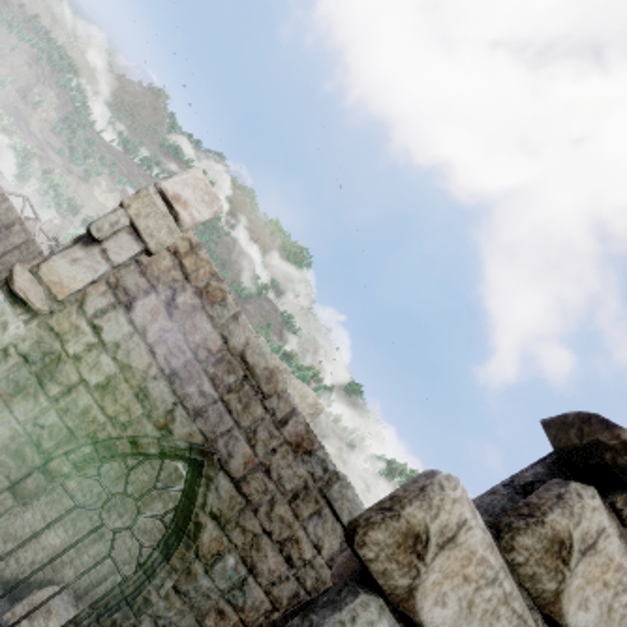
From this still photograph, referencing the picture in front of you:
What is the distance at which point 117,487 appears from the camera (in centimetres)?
2966

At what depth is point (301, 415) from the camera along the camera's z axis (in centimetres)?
783

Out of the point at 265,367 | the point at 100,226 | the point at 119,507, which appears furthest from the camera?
the point at 119,507

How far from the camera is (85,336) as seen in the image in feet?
22.1

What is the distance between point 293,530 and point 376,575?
6.31 meters

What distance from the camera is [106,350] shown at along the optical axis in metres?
6.83

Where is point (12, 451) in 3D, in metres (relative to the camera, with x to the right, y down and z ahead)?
(-3.42, 1.55, 6.51)

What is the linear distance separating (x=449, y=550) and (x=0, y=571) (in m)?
32.0

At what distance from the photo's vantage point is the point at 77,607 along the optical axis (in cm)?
2736

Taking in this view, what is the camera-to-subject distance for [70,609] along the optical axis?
26382 mm

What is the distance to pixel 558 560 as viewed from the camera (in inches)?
82.4

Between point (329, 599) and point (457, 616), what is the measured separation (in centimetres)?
38

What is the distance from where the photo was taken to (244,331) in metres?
7.47

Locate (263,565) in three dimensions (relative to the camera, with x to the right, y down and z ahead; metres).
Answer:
(-0.68, 3.11, 7.75)

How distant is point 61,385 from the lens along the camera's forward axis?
666 centimetres

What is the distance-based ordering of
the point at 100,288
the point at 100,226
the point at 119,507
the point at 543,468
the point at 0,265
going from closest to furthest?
the point at 543,468, the point at 100,226, the point at 100,288, the point at 119,507, the point at 0,265

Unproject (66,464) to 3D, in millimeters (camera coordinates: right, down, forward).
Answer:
(-2860, 1723, 6723)

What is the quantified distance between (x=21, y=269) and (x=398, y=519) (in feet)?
13.7

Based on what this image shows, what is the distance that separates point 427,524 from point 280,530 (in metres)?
6.31

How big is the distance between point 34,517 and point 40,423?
25840 millimetres

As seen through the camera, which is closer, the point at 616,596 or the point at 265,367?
the point at 616,596

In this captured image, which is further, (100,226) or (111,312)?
(111,312)

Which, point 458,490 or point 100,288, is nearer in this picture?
point 458,490
